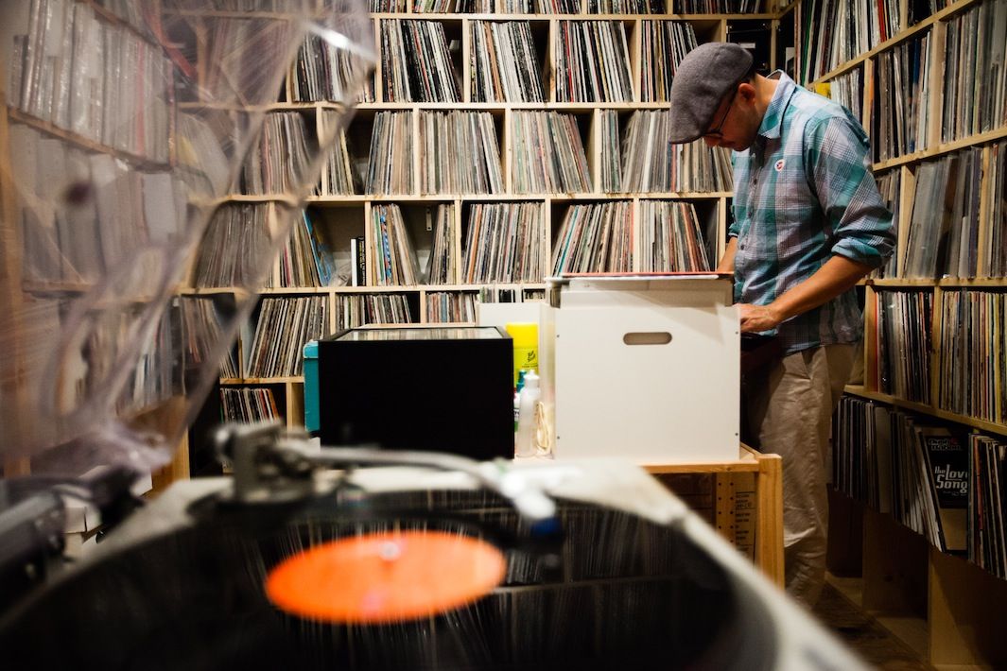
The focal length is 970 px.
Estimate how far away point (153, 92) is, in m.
1.21
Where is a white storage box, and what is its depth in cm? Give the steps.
Position in the image: (644, 369)
Endpoints: (545, 326), (738, 410)
Span in pixels = √((738 - 545)² + (410 - 326)²) = 210 px
True span ≈ 39.9 cm
Depth = focal length × true span / span in pixels = 970 × 39.9 / 210 = 184.3 cm
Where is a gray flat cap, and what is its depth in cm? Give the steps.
Position in the image: (703, 87)
Endpoints: (670, 141), (731, 43)
Span in pixels = √((731 - 670)² + (141 - 43)²) = 115 px
True span ≈ 25.8 cm
Depth = focal length × true span / span in pixels = 970 × 25.8 / 115 = 217.6 cm
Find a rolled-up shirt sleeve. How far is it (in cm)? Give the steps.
Position in the image: (849, 191)
Endpoints: (824, 119), (873, 266)
Span in pixels = √((873 - 824)² + (266 - 119)²) = 155 px
True span ≈ 33.2 cm
Depth = focal length × true span / span in pixels = 970 × 33.2 / 155 = 207.8 cm
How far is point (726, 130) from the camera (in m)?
2.27
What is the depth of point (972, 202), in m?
2.35
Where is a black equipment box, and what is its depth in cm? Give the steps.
Position in the image: (419, 389)
Endpoints: (319, 384), (512, 395)
Span in pixels = √((512 - 319)² + (395 - 384)²) = 193 px
True span ≈ 35.9 cm
Depth = focal length × true span / span in pixels = 970 × 35.9 / 193 = 180.4 cm
